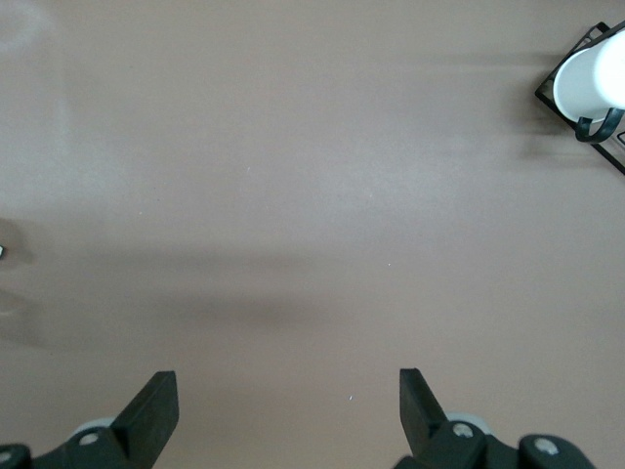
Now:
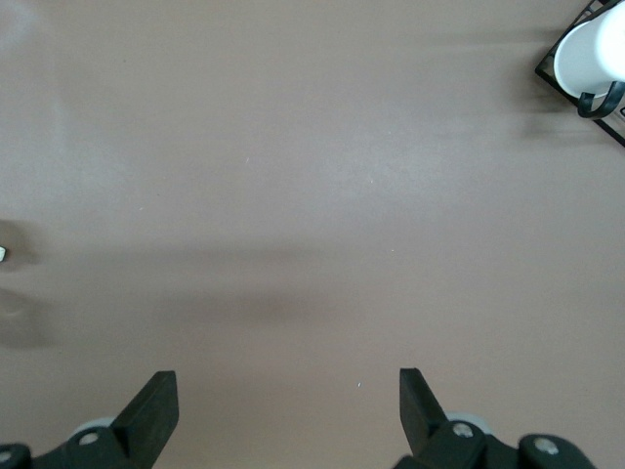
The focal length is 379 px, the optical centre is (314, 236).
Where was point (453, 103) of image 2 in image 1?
[454, 121]
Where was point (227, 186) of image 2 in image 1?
[227, 194]
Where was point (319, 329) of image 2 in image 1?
[313, 340]
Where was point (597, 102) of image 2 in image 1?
[594, 127]
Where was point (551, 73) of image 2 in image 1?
[550, 97]
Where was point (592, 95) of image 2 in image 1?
[589, 120]
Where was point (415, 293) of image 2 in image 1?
[410, 308]
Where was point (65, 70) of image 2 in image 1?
[73, 74]
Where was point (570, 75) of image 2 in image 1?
[569, 100]
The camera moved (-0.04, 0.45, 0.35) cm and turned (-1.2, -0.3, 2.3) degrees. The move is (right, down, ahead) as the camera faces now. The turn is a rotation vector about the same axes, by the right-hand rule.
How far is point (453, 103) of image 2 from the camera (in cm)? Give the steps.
Same point in image 1: (454, 121)
Lens distortion: small
Corrected for the turn = (454, 121) rotated by (1.2, 0.3, -2.3) degrees = (452, 106)
Disparity in y = 106 − 103 = 3 px, too small to triangulate
Estimated depth ≈ 55.9 cm
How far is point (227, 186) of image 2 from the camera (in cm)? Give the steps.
Same point in image 1: (227, 194)
Lens distortion: small
Corrected for the turn = (227, 194) rotated by (1.2, 0.3, -2.3) degrees = (227, 189)
Disparity in y = 189 − 186 = 3 px, too small to triangulate
Estimated depth ≈ 58.3 cm
